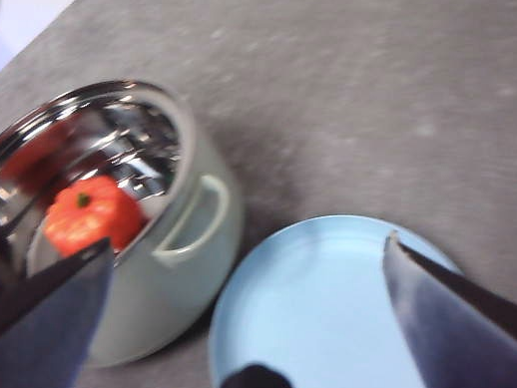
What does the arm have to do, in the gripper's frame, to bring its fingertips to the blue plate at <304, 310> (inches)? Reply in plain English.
1.8 inches to the right, 7.0 inches down and 7.4 inches forward to reach the blue plate.
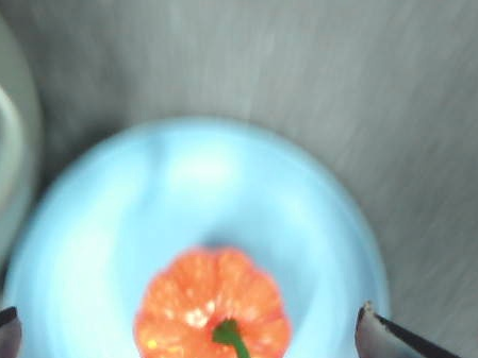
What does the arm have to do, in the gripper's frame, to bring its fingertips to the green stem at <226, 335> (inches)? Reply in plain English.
0.6 inches to the right, 2.0 inches down and 2.7 inches forward to reach the green stem at <226, 335>.
